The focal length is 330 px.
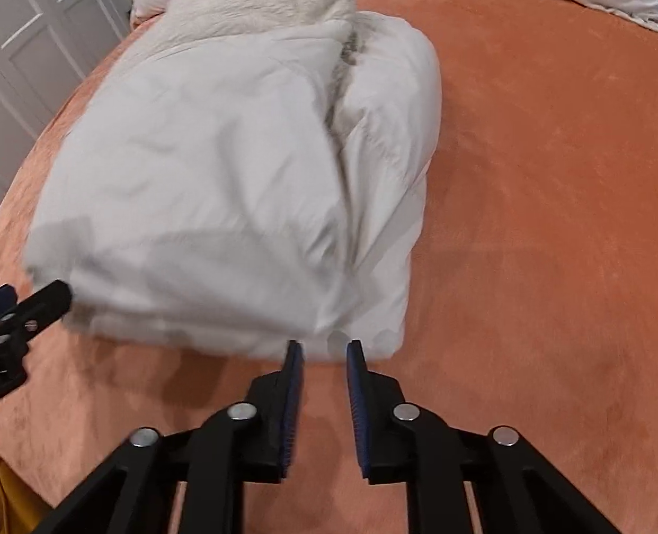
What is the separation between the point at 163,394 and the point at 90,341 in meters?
0.091

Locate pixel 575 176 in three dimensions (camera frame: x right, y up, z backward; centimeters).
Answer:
(19.5, 7.2, -19.7)

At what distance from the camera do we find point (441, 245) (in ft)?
0.661

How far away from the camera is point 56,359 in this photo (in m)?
0.207

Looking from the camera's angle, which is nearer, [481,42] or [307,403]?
[307,403]

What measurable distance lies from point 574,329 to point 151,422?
27.2 cm

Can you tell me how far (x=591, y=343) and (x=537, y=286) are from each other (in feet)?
0.173

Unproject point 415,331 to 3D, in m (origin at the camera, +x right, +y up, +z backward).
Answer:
(0.050, -0.037, -0.182)

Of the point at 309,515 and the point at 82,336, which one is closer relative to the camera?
the point at 309,515

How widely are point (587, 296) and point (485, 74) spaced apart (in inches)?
9.87

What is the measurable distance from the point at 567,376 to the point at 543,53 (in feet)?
1.301

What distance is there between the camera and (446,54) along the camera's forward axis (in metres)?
0.300

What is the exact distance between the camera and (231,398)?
0.179 meters

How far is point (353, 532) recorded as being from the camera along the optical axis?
5.33 inches

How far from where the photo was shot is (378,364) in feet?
0.574

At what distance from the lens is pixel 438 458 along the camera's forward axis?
6.1cm

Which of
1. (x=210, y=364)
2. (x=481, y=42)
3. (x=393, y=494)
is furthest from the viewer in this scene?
(x=481, y=42)

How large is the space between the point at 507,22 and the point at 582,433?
526 millimetres

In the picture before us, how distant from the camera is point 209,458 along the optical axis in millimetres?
60

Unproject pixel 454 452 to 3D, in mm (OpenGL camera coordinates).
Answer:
(29, -43, -62)

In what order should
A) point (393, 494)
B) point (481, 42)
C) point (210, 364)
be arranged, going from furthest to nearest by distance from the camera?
point (481, 42), point (210, 364), point (393, 494)

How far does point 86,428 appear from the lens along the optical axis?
0.577 feet

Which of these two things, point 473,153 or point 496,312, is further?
point 473,153
